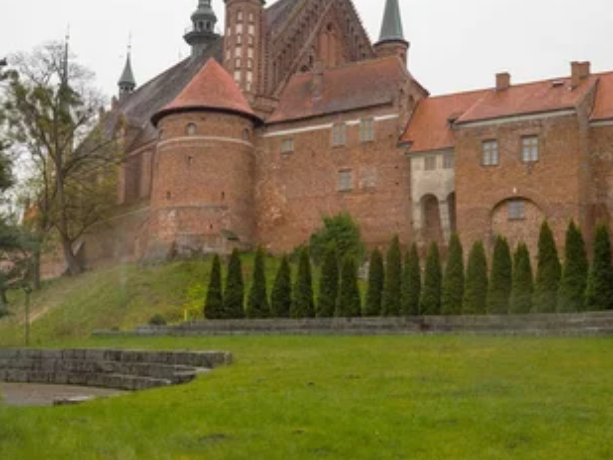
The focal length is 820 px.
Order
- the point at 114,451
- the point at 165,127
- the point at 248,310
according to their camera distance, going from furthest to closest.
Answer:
the point at 165,127 > the point at 248,310 > the point at 114,451

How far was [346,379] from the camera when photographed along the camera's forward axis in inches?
465

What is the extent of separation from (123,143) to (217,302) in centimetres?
2632

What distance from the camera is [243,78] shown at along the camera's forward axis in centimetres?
4548

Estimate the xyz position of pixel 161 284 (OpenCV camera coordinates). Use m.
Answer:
(-6.77, 2.55, 37.87)

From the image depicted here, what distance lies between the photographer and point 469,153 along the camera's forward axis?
123ft

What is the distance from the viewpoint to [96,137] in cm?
4540

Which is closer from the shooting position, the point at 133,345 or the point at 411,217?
the point at 133,345

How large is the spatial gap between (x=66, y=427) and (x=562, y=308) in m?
17.6

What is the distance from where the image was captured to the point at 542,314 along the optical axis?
22872 mm

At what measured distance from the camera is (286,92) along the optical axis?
151 feet

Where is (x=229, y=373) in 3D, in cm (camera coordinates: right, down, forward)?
(-126, 233, 1324)

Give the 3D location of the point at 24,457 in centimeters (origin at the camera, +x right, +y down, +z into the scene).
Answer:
(-246, 199, 693)

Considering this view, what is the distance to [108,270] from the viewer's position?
4451 centimetres

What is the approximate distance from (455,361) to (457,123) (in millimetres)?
25558

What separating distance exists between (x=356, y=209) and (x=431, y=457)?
112 feet

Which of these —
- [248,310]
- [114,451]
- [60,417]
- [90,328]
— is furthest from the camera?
[90,328]

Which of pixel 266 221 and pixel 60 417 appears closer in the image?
pixel 60 417

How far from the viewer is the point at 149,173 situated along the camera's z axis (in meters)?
50.0

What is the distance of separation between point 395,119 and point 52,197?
755 inches

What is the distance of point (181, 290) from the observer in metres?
36.9

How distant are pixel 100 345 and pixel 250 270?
17157 mm

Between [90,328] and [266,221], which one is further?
[266,221]
